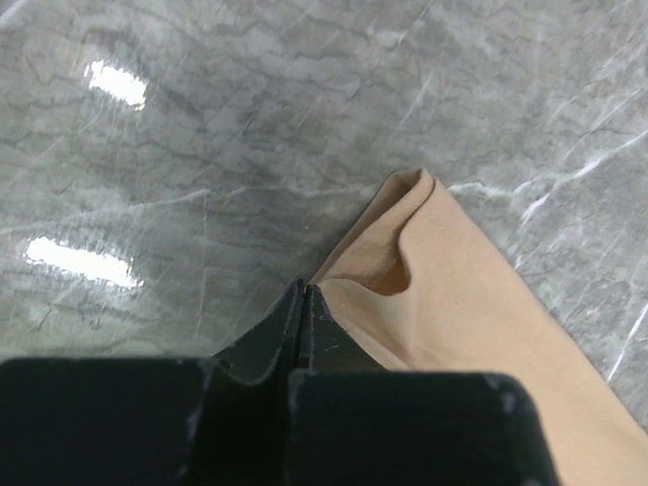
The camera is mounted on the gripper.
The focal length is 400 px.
[request] Estimate depth: the surface at (359, 278).
A: 7.6 inches
B: 11.6 inches
[reply] A
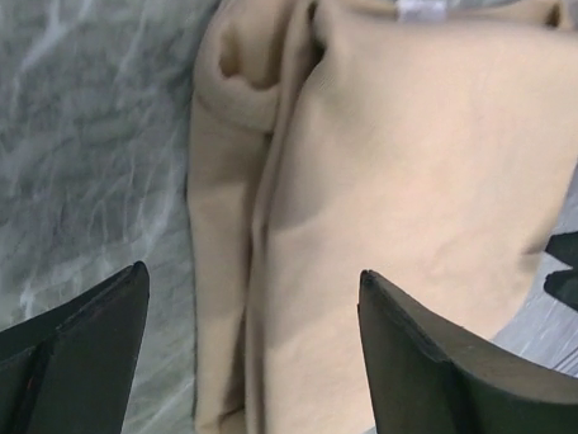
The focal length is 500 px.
[request] Estimate depth: the surface at (520, 104).
A: 8.8 inches
B: 28.8 inches
C: 52.3 inches
D: 15.9 inches
[reply] A
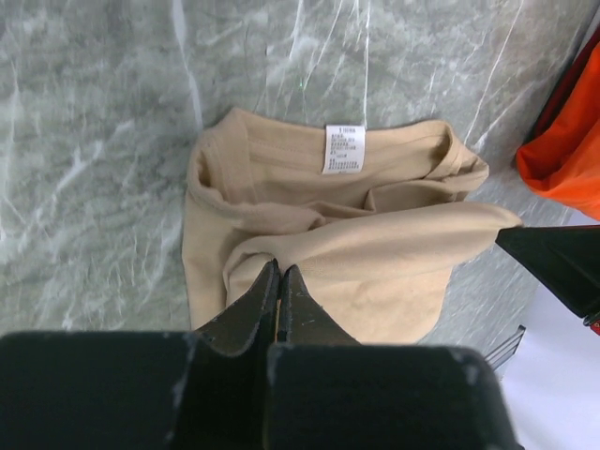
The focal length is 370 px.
[request] Estimate depth: the surface at (57, 156).
A: 5.8 inches
B: 1.3 inches
C: 2.7 inches
[reply] A
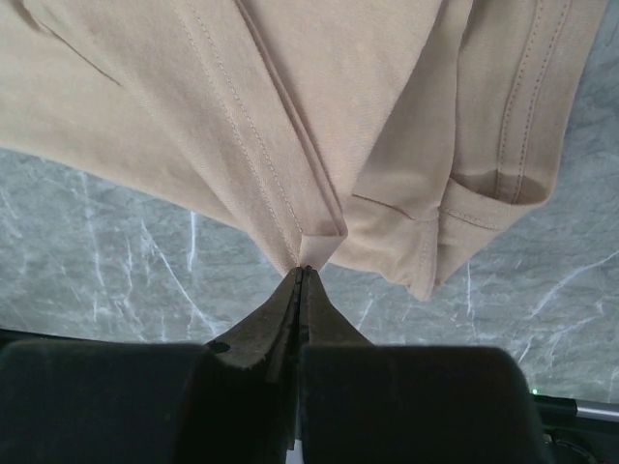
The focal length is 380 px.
[request] Estimate depth: the surface at (489, 206).
A: 15.6 inches
B: 6.8 inches
C: 4.5 inches
D: 10.3 inches
[reply] B
